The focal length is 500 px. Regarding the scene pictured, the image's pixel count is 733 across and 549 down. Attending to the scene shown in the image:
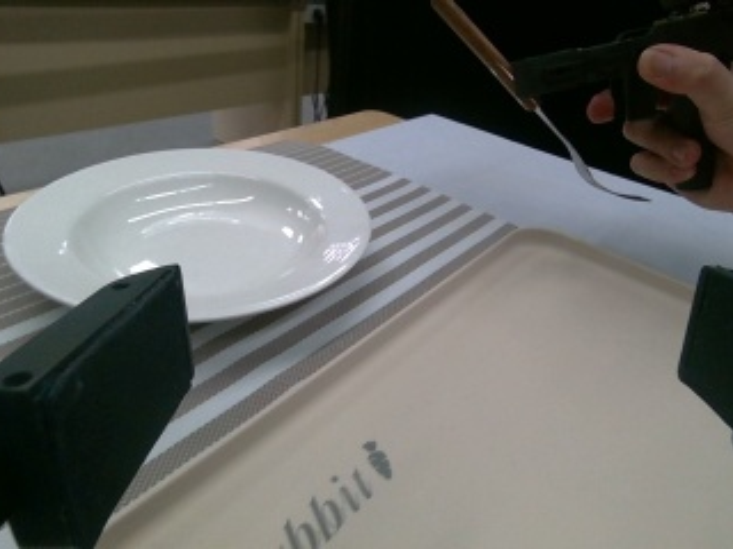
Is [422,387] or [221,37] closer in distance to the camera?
[422,387]

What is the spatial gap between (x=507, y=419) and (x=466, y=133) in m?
0.458

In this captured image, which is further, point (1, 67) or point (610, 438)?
point (1, 67)

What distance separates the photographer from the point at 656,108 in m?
0.316

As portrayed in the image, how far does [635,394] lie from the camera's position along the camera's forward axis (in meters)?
0.265

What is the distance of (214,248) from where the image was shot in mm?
341

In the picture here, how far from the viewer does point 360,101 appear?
1.598m

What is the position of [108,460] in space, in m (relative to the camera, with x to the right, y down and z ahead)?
(-0.035, 0.025, 0.068)

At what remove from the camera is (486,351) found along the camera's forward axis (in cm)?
28.3

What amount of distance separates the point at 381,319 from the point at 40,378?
0.250 m

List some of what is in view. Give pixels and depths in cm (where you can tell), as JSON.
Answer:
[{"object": "plate", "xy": [182, 223], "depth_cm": 35.9}, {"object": "raised fork", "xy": [544, 115]}]

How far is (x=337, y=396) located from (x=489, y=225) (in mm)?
236

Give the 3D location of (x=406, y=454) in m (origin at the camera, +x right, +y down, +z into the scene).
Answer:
(0.018, 0.080, 0.221)

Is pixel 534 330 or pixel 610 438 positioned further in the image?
pixel 534 330

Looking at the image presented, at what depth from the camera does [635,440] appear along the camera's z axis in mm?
240

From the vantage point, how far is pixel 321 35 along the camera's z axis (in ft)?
6.258

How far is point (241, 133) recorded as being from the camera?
7.544 ft

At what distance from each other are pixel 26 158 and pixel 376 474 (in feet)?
7.574
